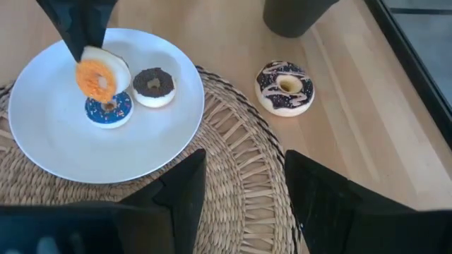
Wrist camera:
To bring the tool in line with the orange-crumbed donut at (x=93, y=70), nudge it left.
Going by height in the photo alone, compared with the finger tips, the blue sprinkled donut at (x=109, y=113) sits higher.
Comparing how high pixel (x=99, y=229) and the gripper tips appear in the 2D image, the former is lower.
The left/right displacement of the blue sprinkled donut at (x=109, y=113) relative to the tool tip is 13 cm left.
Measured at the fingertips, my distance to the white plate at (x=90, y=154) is 20 cm.
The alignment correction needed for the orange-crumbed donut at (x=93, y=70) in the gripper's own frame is 12 cm left and 3 cm up.
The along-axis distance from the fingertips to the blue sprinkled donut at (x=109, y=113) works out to 14 cm.
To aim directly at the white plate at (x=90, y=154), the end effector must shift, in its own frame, down.
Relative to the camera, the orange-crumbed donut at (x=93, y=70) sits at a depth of 19 cm.
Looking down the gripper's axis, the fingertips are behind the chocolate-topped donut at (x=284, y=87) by 21 cm.
